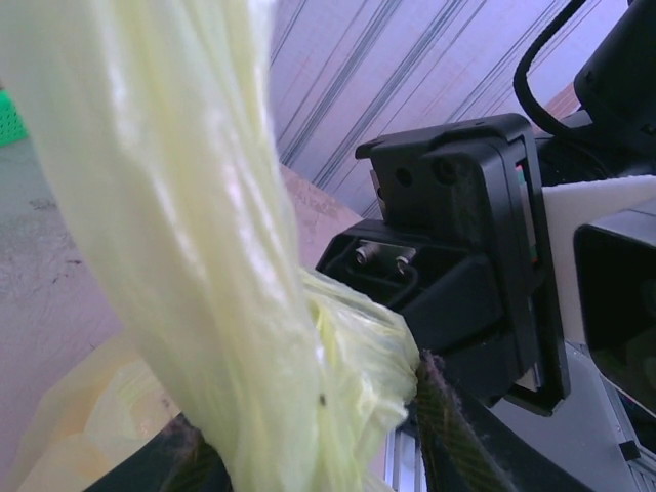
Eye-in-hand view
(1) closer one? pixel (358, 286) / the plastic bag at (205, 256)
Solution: the plastic bag at (205, 256)
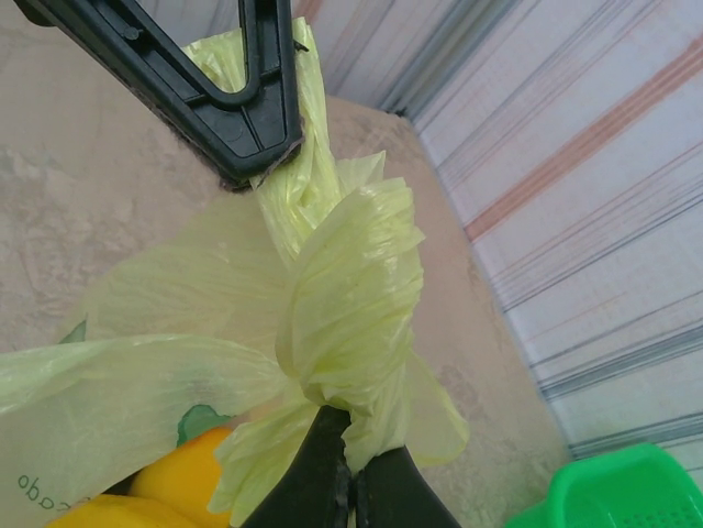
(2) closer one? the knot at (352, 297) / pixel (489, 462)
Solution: the knot at (352, 297)
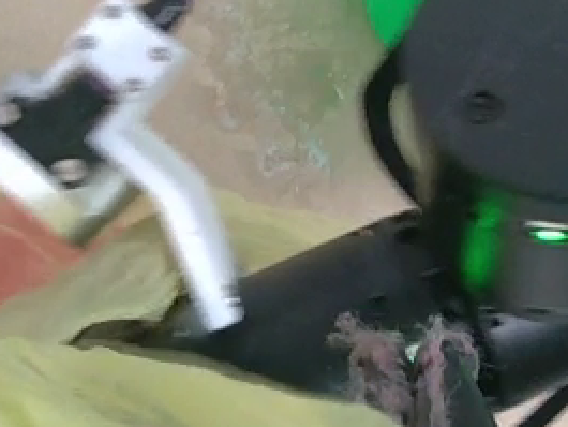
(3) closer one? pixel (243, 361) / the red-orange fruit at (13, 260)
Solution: pixel (243, 361)
